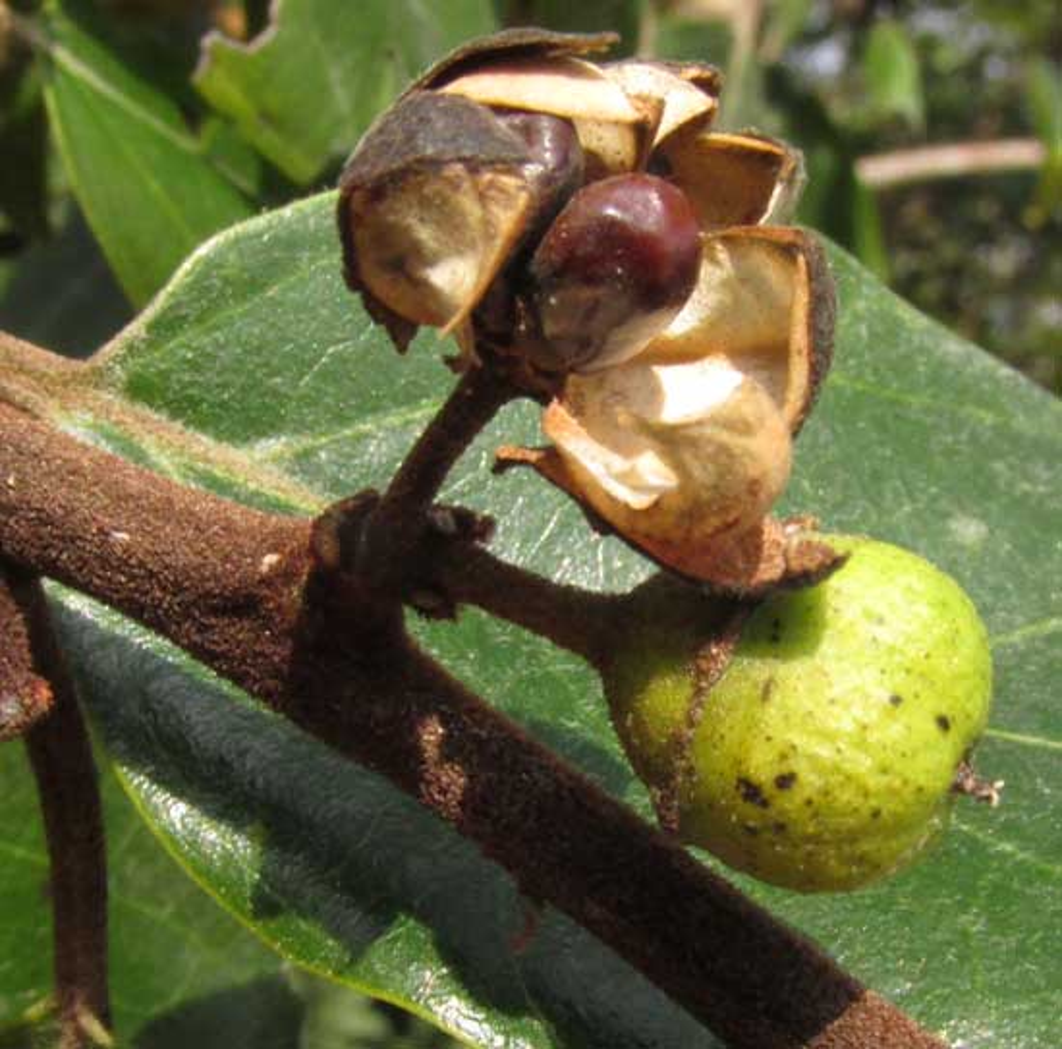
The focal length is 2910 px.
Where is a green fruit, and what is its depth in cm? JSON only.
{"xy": [813, 719], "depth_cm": 10.4}
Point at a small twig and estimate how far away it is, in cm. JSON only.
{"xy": [425, 480], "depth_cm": 10.6}
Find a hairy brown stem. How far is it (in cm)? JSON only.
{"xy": [528, 599], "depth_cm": 10.8}
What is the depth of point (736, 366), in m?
0.11
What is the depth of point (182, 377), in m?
0.14
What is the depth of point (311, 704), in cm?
11.4
